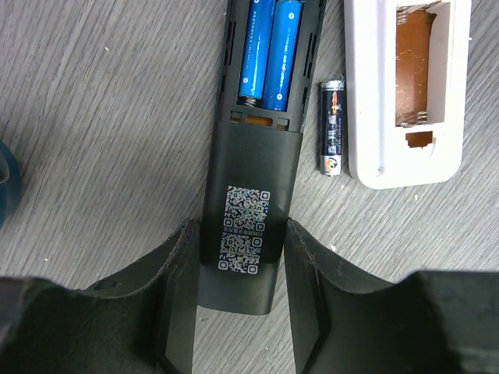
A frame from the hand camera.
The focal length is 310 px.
Input: Turn the image upside down: which of the blue mug or the bright blue battery at (286, 47) would now appear higher?
Output: the blue mug
Input: If the gripper moved a little to the left in this view, would it get closer to the blue mug?
Output: yes
Input: In a Cartesian frame with y pointing up over the image, would subtracting the y of the bright blue battery at (286, 47) from the y of the blue mug give a negative or positive number?
Output: negative
Input: Say the blue mug is blown leftward. Does it drift toward the edge or the middle of the image?
Output: the edge
